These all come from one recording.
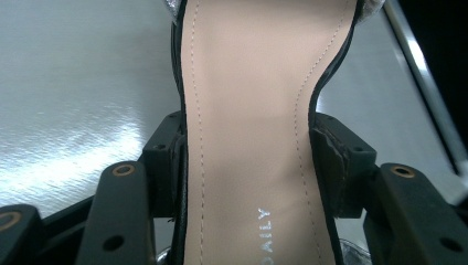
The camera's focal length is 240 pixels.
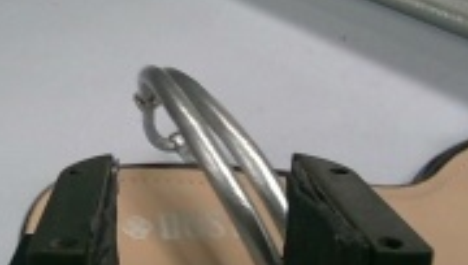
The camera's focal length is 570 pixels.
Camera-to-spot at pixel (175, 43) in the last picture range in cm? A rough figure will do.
29
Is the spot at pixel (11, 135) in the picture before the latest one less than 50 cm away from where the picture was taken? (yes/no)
Yes.
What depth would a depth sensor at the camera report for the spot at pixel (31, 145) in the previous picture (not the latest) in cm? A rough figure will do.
25
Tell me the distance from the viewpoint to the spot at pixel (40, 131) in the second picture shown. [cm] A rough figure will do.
24
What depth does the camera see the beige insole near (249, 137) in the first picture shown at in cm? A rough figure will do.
10
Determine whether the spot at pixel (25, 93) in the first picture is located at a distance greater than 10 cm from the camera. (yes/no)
Yes.
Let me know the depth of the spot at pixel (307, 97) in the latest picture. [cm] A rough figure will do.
26
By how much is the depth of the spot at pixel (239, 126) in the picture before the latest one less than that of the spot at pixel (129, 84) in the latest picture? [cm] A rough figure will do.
17
